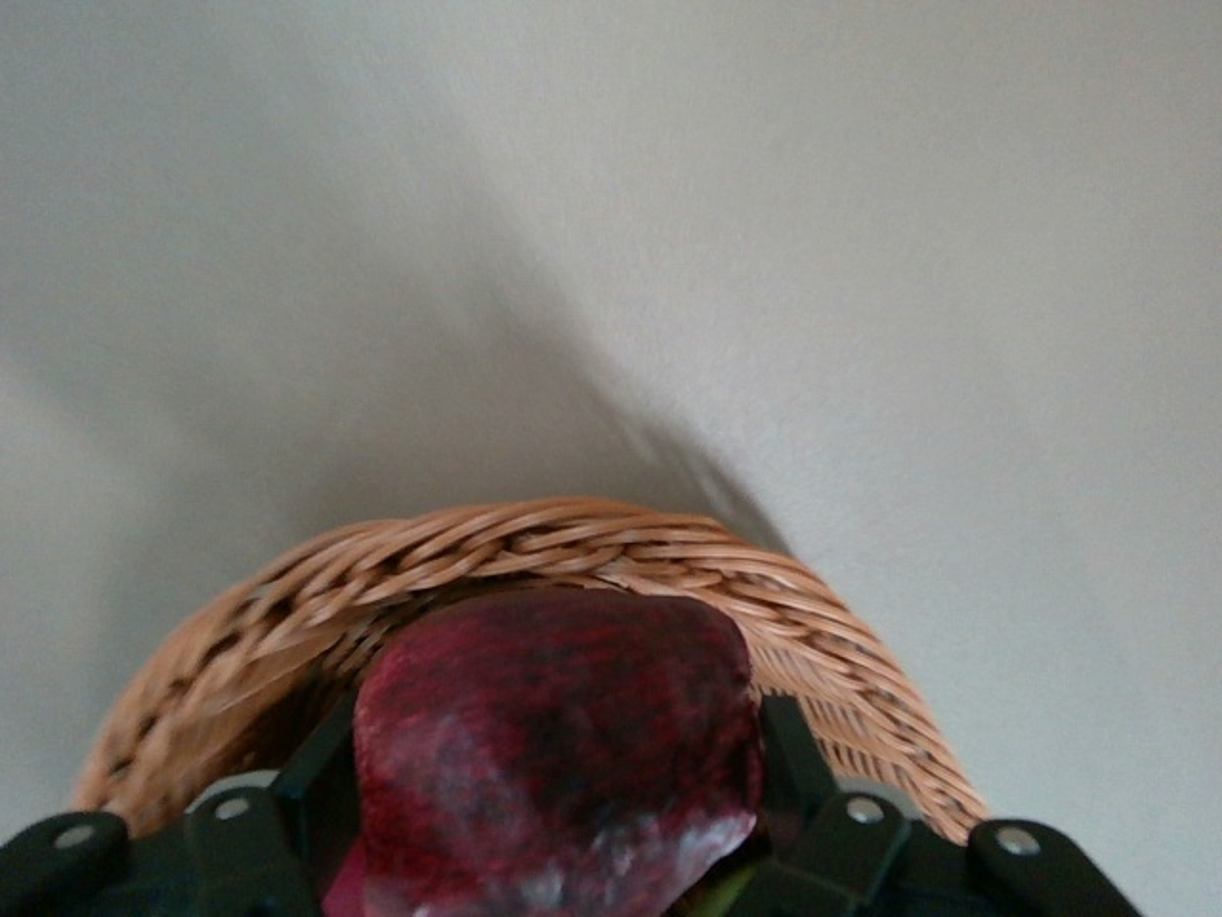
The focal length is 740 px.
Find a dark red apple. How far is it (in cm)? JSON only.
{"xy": [562, 753], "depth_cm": 11.9}
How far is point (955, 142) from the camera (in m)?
0.218
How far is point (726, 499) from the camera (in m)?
0.242
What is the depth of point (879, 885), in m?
0.093
